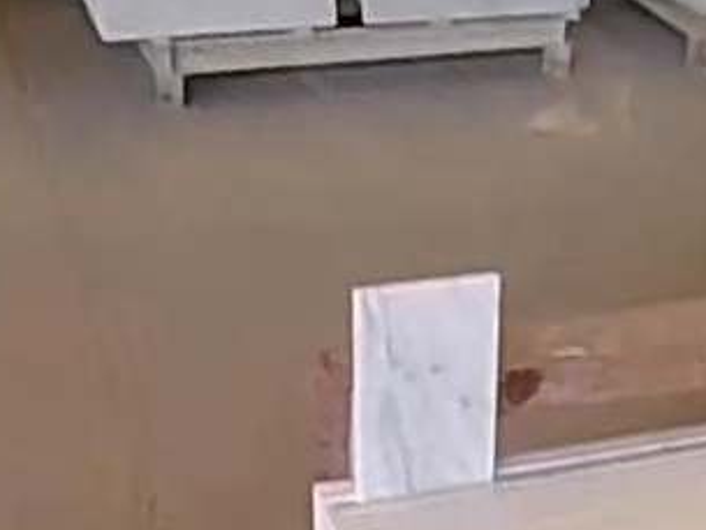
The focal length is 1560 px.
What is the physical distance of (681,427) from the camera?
3.769 feet

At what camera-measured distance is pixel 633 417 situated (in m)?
1.137

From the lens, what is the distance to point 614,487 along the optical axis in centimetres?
111.9

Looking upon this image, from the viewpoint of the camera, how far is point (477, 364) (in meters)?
1.057

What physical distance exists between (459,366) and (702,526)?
0.206 metres

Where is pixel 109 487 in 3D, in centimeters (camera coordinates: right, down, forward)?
(-40.2, 37.0, 258.8)

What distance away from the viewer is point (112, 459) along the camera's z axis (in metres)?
2.683

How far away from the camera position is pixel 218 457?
270.0 cm

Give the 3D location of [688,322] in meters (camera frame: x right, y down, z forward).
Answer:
(0.257, 0.045, 1.185)

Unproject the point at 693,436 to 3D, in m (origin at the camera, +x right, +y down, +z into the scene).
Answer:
(0.255, 0.128, 1.152)

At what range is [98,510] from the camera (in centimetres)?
251.5

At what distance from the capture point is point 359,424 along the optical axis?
1.055m

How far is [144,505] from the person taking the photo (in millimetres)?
2526
